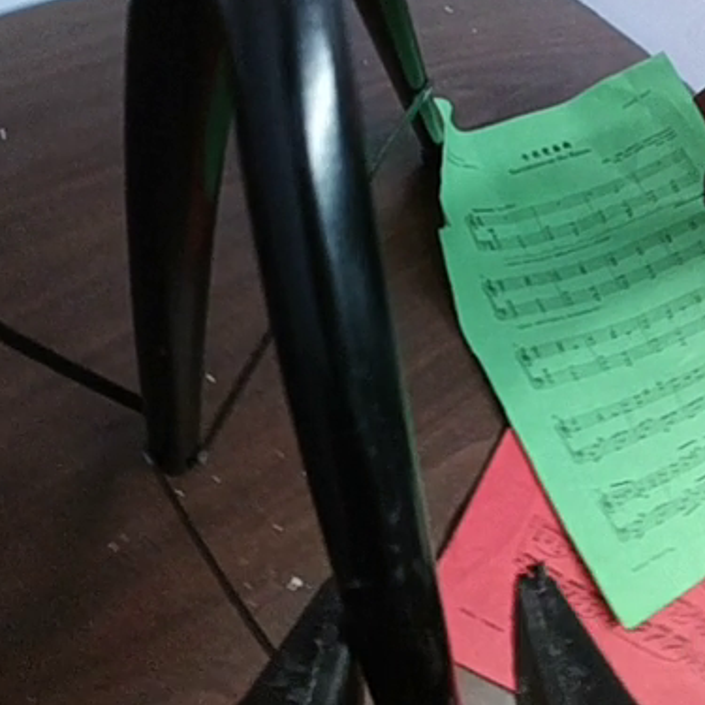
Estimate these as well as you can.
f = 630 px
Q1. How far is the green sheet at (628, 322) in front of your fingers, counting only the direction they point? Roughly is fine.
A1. The green sheet at (628, 322): 10 in.

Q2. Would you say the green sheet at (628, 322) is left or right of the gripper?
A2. Going by the photo, right.

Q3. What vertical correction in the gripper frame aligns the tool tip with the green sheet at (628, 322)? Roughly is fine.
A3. Move the gripper 3 in down.

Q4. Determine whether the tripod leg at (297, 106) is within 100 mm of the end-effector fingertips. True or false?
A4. True

